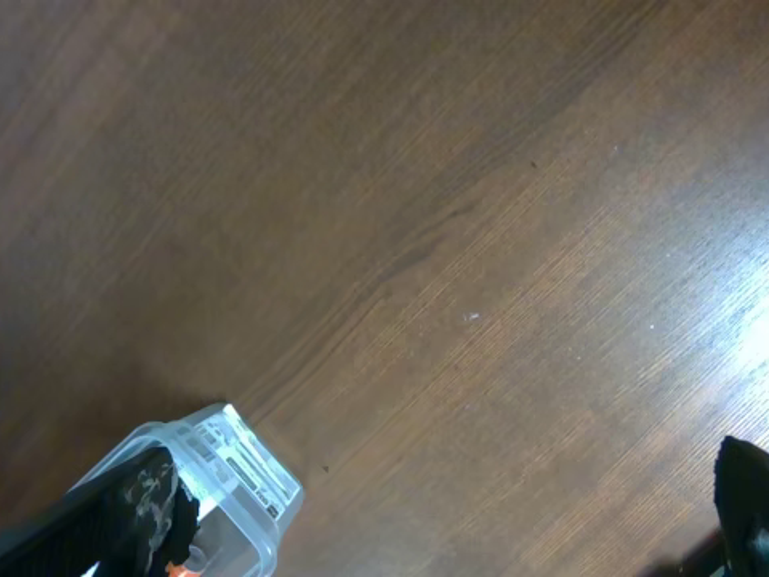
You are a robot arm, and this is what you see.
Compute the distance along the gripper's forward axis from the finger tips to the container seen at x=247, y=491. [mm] Around 212 millimetres to go.
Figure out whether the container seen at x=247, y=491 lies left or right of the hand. Going by the photo, left.
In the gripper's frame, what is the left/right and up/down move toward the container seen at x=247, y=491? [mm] It's 133 millimetres to the left and 225 millimetres down.
